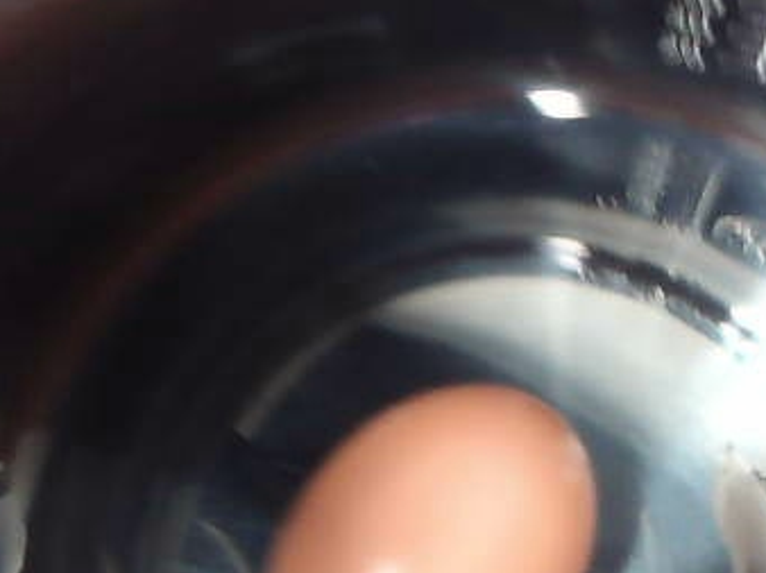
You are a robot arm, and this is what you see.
Question: From the jaws, how far left or right is the smooth brown egg? Measure in cm.
Answer: Right 0.7 centimeters.

